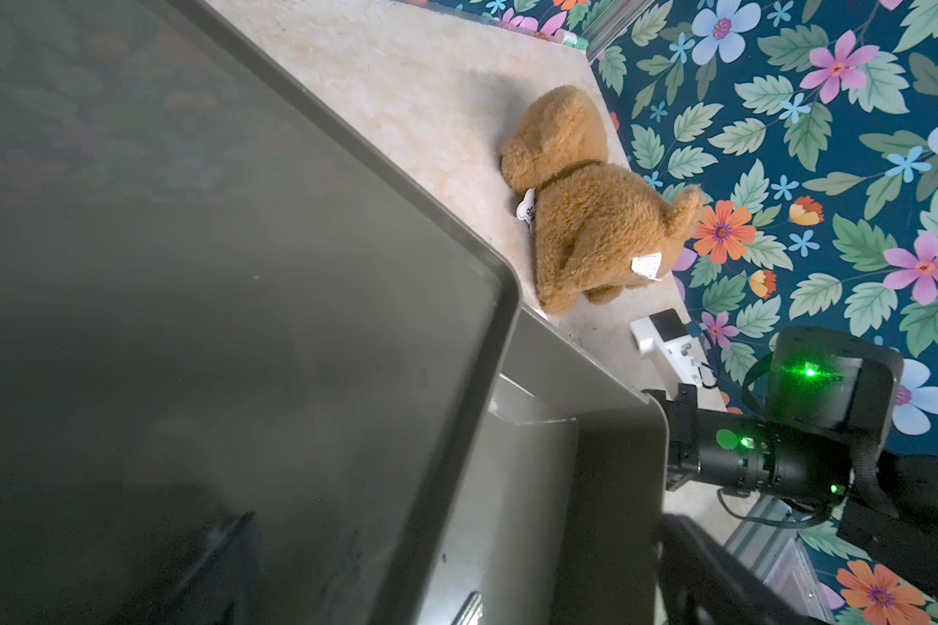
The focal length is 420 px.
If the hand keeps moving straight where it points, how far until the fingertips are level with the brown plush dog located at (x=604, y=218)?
0.331 meters.
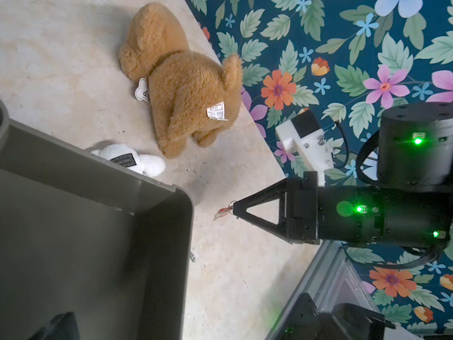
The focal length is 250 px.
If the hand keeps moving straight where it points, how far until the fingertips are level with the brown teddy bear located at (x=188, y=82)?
0.322 meters.
